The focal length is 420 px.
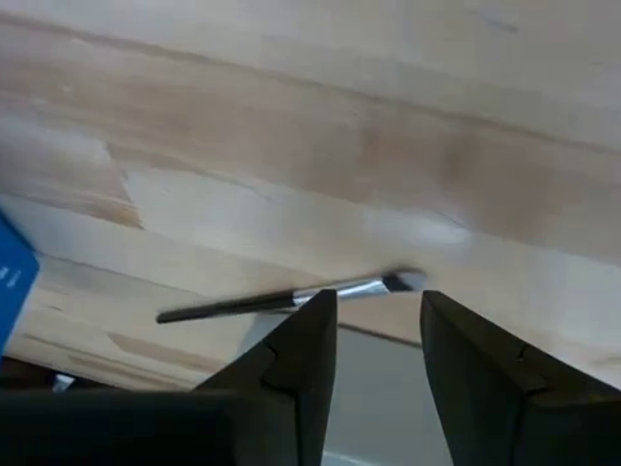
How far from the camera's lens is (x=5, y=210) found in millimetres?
183

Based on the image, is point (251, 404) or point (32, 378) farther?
point (32, 378)

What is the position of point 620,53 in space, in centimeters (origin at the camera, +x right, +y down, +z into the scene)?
(5.2, -3.0, 6.7)

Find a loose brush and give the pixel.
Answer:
(289, 300)

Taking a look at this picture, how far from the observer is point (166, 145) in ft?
0.398

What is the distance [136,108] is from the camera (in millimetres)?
112

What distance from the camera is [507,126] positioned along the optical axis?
84mm

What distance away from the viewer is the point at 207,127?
11.1cm

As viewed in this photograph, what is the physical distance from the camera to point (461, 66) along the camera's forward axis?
78 mm

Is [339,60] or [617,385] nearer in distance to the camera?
[339,60]

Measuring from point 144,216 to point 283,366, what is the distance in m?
0.110

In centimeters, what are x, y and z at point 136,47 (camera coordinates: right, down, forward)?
(-3.9, -4.1, 9.7)

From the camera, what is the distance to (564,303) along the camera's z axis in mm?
126

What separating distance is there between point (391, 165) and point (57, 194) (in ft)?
0.418

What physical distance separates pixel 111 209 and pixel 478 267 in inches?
5.07

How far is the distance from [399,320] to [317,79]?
0.107 meters

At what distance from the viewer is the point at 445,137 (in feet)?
0.300

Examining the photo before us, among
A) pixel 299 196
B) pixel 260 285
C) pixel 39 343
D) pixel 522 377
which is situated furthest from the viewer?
pixel 39 343
